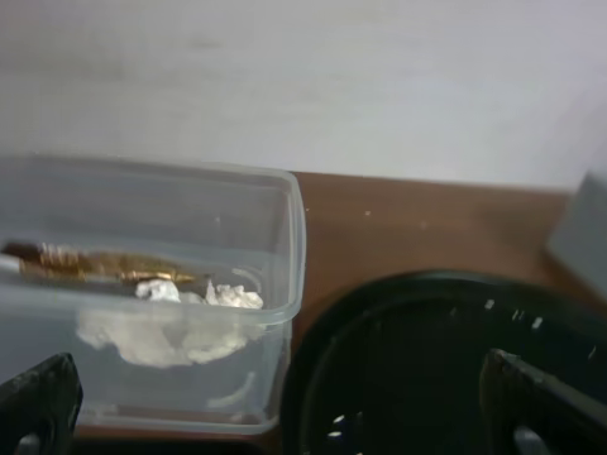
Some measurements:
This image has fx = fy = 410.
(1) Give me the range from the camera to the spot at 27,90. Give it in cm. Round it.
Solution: 53 cm
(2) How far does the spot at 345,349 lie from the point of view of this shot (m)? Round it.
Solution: 0.33 m
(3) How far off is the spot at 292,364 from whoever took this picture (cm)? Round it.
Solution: 28 cm
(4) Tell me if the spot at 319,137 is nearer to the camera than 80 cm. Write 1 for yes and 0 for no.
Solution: 1
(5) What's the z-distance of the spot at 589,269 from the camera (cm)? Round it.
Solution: 47 cm
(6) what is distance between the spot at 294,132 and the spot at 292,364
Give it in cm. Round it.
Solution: 39 cm
